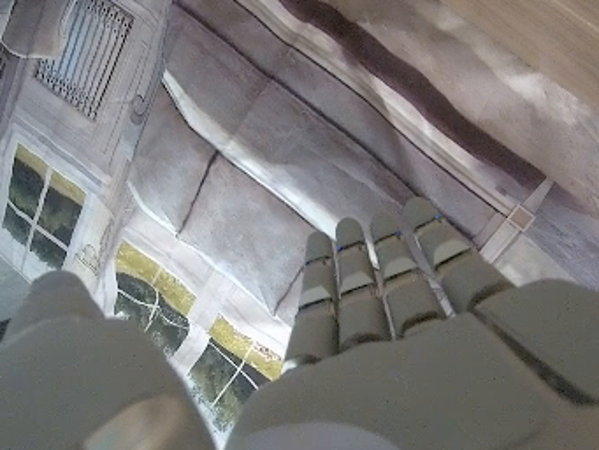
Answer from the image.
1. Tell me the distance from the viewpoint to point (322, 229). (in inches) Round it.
21
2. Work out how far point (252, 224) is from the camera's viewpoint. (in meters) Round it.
0.58
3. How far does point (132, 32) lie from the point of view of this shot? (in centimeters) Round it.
70
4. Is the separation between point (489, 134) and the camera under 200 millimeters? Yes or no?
No.
